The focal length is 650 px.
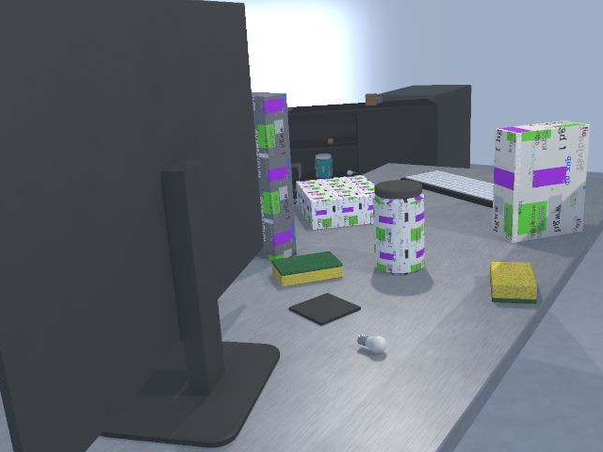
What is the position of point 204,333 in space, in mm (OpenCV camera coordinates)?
(-111, 124, 746)

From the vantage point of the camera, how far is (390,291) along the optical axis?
1052mm

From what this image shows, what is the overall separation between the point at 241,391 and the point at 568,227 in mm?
798

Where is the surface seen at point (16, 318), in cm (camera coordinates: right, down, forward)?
(-20.6, 6.7, 46.8)

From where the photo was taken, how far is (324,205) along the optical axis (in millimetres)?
1381

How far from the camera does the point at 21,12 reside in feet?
1.536

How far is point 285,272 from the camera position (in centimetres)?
108.8

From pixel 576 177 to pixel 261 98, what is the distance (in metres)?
0.619

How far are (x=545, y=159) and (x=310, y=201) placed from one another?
0.473 metres

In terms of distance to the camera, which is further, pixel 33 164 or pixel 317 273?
pixel 317 273

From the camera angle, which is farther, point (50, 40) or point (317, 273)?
point (317, 273)

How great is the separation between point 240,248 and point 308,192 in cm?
52.8

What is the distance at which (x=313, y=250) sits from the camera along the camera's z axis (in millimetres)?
1269

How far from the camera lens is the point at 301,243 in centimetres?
131.2

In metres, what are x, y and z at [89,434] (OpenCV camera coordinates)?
(-0.184, 0.182, 0.564)

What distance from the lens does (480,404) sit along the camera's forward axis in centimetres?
76.5

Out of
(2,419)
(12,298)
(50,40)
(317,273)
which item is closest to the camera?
(12,298)

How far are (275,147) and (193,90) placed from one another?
1.309ft

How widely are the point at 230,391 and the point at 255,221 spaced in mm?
316

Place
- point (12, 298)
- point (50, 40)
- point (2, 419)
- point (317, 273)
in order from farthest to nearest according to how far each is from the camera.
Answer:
point (317, 273) > point (2, 419) > point (50, 40) > point (12, 298)

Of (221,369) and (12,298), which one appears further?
(221,369)

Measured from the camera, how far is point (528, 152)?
3.920ft

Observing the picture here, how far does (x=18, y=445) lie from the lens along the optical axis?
1.562 ft
